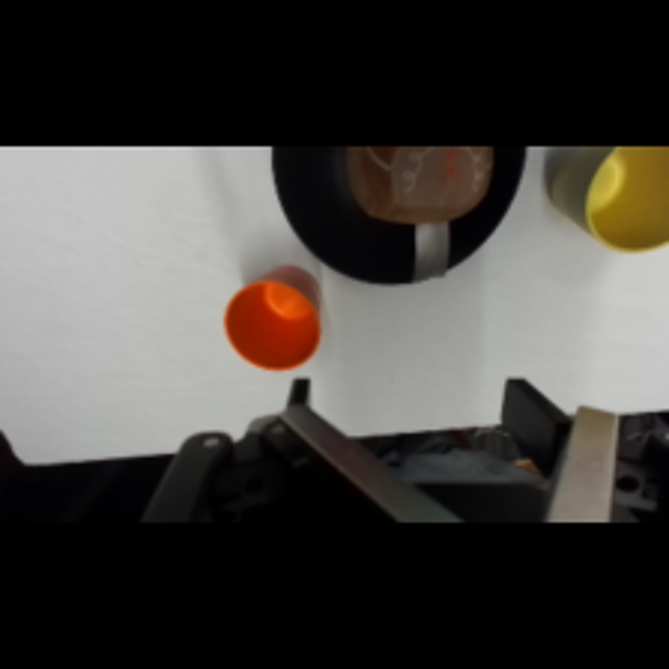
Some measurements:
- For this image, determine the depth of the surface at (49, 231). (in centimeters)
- About 35.3 cm.
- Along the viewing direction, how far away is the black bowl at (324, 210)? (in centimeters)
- About 30.1 cm.
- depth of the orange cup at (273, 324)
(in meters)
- About 0.356 m.
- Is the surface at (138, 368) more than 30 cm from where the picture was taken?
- Yep.
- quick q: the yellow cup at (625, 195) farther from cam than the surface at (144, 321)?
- Nope.
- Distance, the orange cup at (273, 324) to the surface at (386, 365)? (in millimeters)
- About 129 mm.
